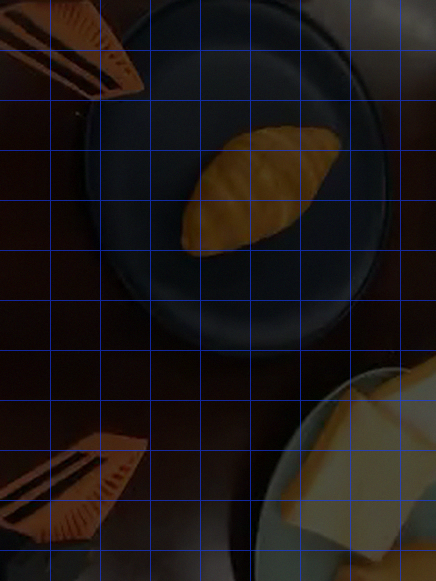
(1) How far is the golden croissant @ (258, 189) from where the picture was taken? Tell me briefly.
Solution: I'd say 26.5 centimeters.
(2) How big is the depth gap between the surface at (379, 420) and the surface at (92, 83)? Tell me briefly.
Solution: Approximately 18.0 centimeters.
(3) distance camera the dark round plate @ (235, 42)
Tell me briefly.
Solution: 29.3 centimeters, roughly.
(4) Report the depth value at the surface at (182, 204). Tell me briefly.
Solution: Around 28.4 centimeters.
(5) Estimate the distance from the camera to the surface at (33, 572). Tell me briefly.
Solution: 11.5 centimeters.
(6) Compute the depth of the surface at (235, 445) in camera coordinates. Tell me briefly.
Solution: 32.5 centimeters, roughly.
